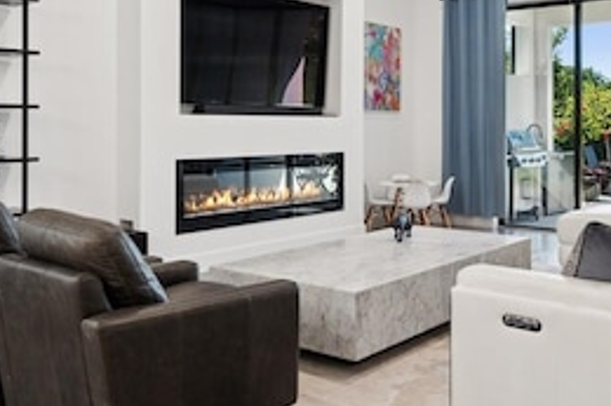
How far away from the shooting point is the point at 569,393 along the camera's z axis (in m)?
2.09

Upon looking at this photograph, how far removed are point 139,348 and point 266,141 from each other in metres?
3.77

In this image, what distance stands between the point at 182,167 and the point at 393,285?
239cm

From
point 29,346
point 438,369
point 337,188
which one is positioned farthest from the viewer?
point 337,188

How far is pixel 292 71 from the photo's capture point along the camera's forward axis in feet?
20.7

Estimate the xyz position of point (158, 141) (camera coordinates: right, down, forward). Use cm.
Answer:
(-101, -46, 525)

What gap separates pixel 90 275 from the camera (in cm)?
242

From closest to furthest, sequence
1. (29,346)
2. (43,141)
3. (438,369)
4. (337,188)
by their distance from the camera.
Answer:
(29,346) → (438,369) → (43,141) → (337,188)

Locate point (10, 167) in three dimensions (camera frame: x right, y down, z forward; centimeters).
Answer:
(-184, -26, 490)

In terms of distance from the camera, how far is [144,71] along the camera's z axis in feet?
16.8

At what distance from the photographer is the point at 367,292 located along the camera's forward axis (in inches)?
135

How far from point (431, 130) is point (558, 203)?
1.60 m

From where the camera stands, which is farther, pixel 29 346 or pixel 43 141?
pixel 43 141

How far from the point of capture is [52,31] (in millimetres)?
4987

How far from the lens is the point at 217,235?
5.69 meters

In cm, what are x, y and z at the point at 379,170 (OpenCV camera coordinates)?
(81, -37, 775)

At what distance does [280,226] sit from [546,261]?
2183 mm

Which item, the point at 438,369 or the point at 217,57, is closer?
the point at 438,369

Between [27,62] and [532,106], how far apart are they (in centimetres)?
496

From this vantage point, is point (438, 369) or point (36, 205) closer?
point (438, 369)

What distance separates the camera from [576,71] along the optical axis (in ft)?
22.6

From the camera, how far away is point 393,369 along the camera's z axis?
3.45 m

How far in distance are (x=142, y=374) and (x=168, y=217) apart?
301cm
